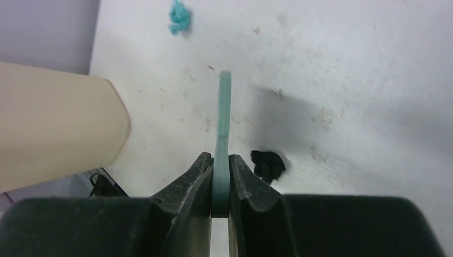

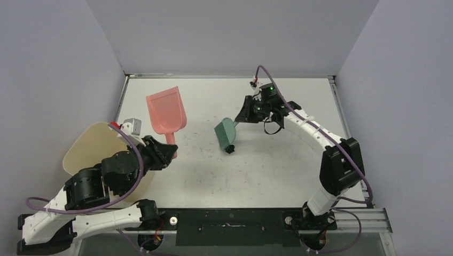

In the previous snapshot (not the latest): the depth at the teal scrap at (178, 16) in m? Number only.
0.383

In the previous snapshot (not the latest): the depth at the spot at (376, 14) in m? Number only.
0.241

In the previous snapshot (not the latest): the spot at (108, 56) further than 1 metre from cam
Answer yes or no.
No.

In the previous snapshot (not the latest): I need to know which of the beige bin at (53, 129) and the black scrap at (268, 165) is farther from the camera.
beige bin

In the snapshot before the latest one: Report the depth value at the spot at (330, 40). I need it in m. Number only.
0.269

